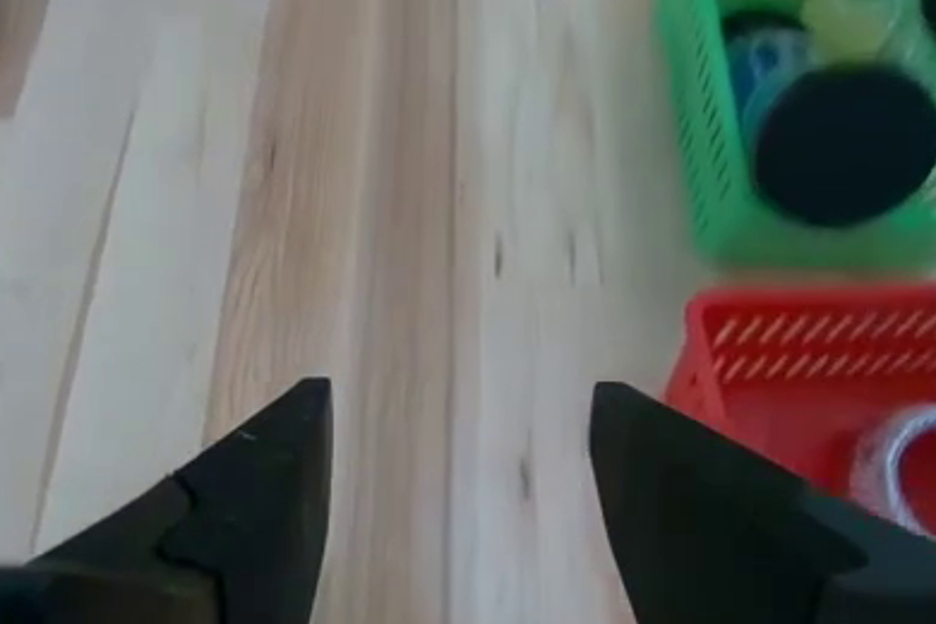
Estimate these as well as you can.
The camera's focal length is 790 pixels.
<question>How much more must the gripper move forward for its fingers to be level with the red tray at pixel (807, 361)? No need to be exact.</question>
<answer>approximately 0.13 metres</answer>
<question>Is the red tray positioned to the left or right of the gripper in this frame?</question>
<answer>right</answer>
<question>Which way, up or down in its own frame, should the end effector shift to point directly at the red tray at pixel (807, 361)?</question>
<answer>down</answer>
